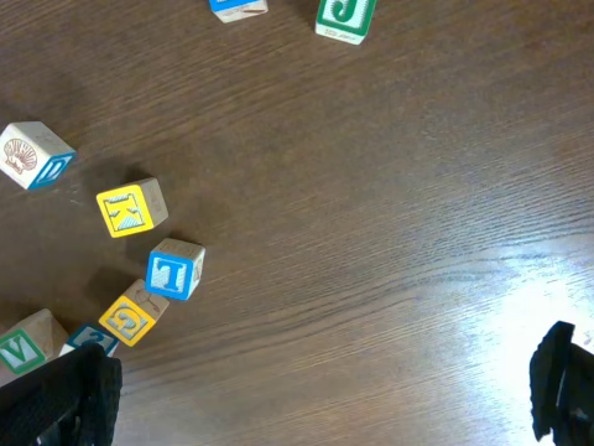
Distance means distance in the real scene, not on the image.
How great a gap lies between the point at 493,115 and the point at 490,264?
109 millimetres

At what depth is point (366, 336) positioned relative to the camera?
0.318 m

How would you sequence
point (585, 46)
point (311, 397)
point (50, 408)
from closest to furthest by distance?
point (50, 408) < point (585, 46) < point (311, 397)

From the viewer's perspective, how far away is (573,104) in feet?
0.876

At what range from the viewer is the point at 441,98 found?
0.269 metres

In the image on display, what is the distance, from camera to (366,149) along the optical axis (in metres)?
0.279

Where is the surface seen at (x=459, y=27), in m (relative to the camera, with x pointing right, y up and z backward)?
(0.106, 0.127, -0.257)

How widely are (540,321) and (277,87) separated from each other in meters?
0.268

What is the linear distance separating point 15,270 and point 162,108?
0.174 metres

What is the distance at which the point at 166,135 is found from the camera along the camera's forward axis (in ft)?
0.921

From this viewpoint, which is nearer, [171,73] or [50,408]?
[50,408]

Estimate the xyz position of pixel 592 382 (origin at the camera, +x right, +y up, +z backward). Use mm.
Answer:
(54, -29, -72)

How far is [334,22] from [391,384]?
0.274 m

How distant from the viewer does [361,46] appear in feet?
0.859

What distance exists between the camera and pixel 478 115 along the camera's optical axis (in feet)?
0.889

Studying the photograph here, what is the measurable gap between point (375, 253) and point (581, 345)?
185mm

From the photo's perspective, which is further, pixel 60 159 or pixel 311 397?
pixel 311 397

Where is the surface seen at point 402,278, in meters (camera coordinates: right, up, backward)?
(0.081, -0.042, -0.304)

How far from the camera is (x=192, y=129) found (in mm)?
279

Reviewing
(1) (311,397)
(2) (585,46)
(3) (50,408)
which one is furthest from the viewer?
(1) (311,397)

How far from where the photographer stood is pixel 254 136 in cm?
27.9

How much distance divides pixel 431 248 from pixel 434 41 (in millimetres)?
143

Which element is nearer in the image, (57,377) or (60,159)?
(57,377)
